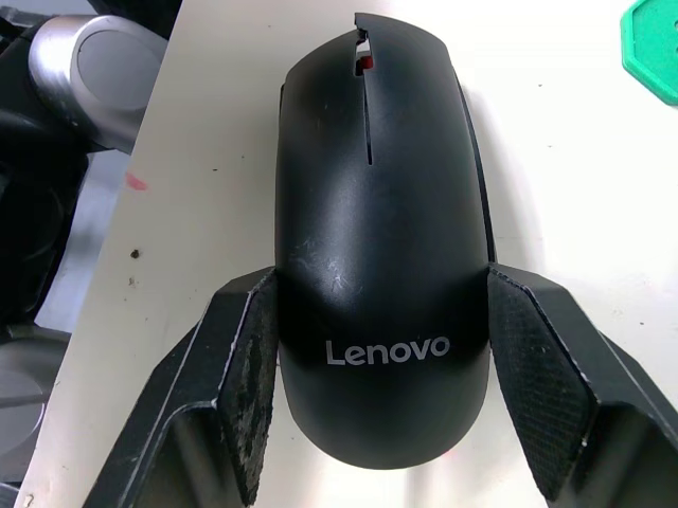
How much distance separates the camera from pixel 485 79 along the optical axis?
14.3 centimetres

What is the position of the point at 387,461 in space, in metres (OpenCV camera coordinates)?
(0.010, 0.045, 0.089)

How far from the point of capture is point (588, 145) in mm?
135

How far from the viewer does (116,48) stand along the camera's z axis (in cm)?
26.8

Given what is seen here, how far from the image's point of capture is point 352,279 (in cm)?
8.6

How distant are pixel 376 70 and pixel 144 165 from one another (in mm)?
90

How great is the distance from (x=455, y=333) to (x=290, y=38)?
0.12 meters

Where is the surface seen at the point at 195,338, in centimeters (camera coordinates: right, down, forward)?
(-2.2, 1.3, 6.4)

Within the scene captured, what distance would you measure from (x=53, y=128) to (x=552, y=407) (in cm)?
31.9

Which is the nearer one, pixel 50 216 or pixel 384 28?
pixel 384 28

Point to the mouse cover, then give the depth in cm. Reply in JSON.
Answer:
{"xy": [376, 211], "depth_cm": 9.0}

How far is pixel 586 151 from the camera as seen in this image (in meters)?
0.14

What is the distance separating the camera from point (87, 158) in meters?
0.31

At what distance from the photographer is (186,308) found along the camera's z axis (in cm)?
13.5

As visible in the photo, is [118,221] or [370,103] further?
[118,221]

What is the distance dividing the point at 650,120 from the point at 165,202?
166 millimetres

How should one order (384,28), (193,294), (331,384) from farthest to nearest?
1. (193,294)
2. (384,28)
3. (331,384)

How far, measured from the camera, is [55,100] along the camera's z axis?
0.26 metres
